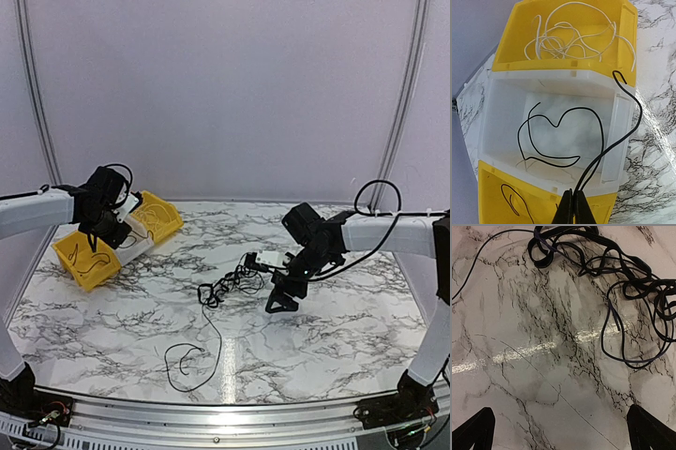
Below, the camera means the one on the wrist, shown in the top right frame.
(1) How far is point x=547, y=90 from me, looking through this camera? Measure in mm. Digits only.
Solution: 222
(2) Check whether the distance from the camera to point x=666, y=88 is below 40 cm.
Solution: yes
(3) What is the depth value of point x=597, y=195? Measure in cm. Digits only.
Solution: 14.3
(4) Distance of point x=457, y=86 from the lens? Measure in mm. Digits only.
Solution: 390
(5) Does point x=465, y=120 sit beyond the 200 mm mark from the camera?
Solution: yes
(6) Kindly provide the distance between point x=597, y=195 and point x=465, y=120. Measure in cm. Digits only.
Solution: 35.1
